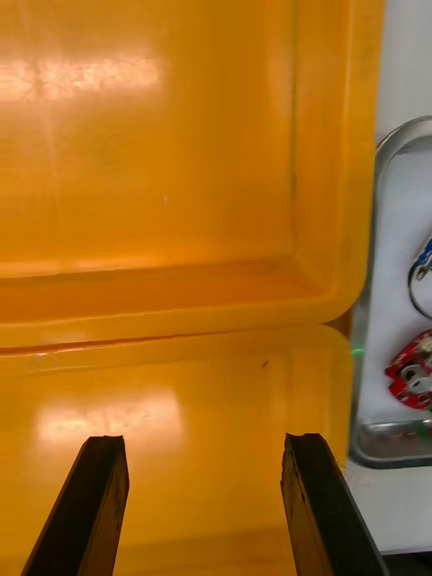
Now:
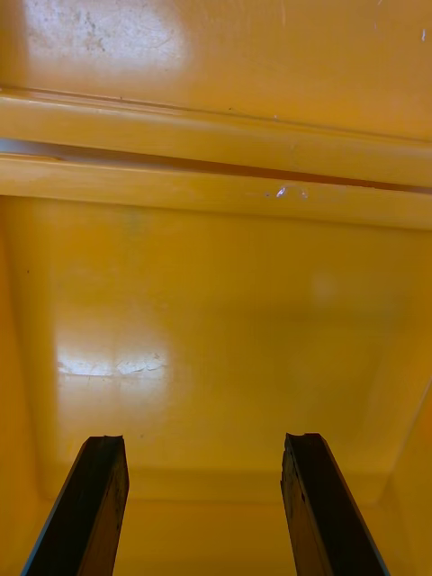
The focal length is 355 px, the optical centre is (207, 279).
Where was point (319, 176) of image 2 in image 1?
[59, 344]
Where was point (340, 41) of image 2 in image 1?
[102, 212]
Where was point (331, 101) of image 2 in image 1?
[111, 252]
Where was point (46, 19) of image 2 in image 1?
out of view
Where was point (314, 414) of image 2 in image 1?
[193, 485]
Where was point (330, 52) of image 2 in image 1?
[97, 221]
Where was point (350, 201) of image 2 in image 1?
[88, 356]
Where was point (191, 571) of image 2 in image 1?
out of view
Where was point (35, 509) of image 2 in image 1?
out of view
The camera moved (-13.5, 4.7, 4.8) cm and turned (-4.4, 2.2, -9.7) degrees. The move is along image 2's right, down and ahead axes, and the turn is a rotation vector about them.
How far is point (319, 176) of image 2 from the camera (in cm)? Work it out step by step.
In image 1: (59, 344)
Lens distortion: small
Without the rotation = (59, 344) rotated by (4.4, -2.2, 9.7) degrees = (37, 290)
Parallax in x = 37 - 319 = -282 px
Pixels from centre = 37 - 207 = -170 px
Depth = (focal length * move right - pixels from centre * move ahead) / parallax = (355 * (-13.5) - (-170) * 4.8) / (-282) = (-4792.5 - (-816)) / (-282) = -3976.5 / (-282) = 14.1 cm
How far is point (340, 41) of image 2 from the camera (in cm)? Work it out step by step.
In image 1: (102, 212)
Lens distortion: small
Without the rotation = (102, 212) rotated by (4.4, -2.2, 9.7) degrees = (100, 164)
Parallax in x = 100 - 340 = -240 px
Pixels from centre = 100 - 207 = -107 px
Depth = (focal length * move right - pixels from centre * move ahead) / parallax = (355 * (-13.5) - (-107) * 4.8) / (-240) = (-4792.5 - (-513.6)) / (-240) = -4278.9 / (-240) = 17.8 cm
